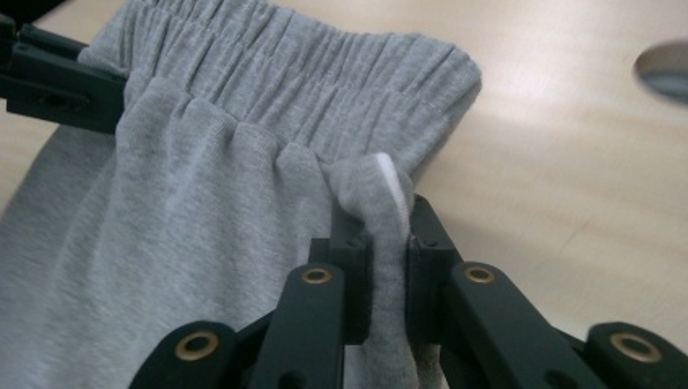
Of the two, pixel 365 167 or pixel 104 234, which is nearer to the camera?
pixel 365 167

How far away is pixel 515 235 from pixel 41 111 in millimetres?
168

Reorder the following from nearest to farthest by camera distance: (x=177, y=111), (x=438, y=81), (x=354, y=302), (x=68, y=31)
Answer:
(x=354, y=302), (x=438, y=81), (x=177, y=111), (x=68, y=31)

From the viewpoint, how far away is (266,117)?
0.129 meters

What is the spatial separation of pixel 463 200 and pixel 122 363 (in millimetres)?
139

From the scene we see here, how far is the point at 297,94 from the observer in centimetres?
13.1

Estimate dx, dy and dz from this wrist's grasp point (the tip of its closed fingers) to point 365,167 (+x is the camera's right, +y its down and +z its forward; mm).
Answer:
(-3, -13, -21)

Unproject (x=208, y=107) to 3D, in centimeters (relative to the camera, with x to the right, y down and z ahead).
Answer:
(-5.1, -3.2, 13.2)

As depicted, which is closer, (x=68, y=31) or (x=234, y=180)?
(x=234, y=180)

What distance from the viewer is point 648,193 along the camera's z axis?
0.450 ft

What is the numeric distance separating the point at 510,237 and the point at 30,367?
182 millimetres

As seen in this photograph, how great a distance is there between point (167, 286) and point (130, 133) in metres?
0.057

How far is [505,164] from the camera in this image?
0.519 ft

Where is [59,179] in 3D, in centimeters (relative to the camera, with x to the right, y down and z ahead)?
(-12.9, -0.7, 15.9)

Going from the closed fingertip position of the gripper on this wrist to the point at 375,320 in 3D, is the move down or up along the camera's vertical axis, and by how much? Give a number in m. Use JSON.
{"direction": "down", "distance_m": 0.022}

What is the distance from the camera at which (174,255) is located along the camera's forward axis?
11.4 centimetres

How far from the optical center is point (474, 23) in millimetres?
220

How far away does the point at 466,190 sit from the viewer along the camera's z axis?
155 millimetres

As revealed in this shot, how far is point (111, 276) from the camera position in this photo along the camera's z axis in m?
0.131

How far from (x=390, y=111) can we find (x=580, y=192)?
0.303 ft

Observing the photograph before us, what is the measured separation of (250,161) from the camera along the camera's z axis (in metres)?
0.123

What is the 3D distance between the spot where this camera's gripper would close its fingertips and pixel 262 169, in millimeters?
40

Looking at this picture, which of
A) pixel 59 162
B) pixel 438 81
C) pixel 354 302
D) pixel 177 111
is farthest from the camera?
pixel 59 162

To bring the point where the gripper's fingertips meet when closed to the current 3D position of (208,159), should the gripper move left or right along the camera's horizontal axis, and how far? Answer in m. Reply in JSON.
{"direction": "left", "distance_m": 0.056}

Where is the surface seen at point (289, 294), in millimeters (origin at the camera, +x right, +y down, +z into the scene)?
(-10, 18, 63)

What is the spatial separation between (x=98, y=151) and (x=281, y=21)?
10.2 cm

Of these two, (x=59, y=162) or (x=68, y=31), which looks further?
(x=68, y=31)
